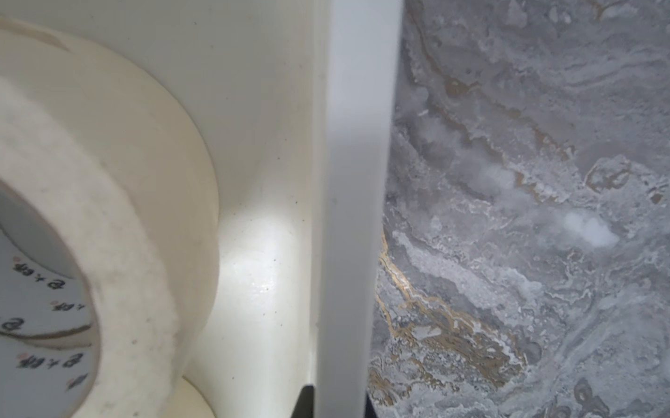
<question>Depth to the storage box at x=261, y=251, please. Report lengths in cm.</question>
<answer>Approximately 15.1 centimetres.</answer>
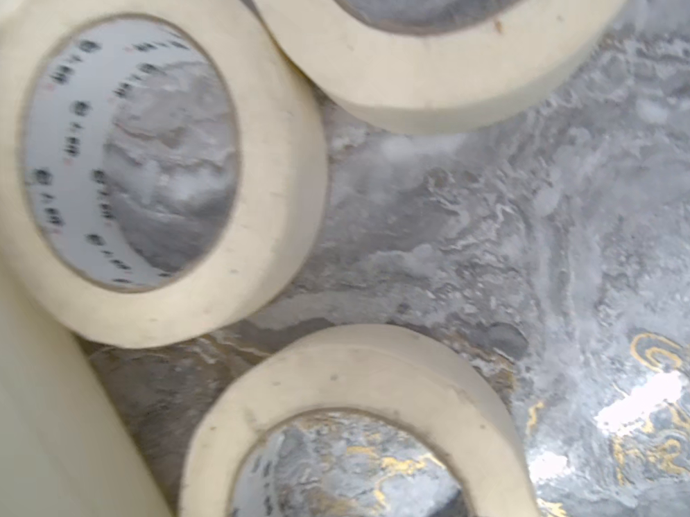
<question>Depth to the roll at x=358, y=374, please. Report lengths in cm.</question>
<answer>Approximately 13.5 centimetres.</answer>
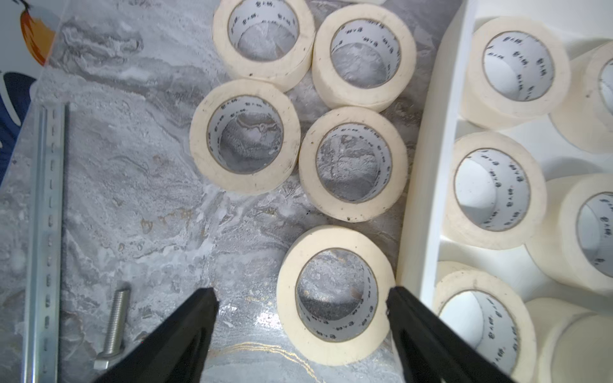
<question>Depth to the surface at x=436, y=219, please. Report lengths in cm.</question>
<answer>Approximately 15.8 centimetres.</answer>
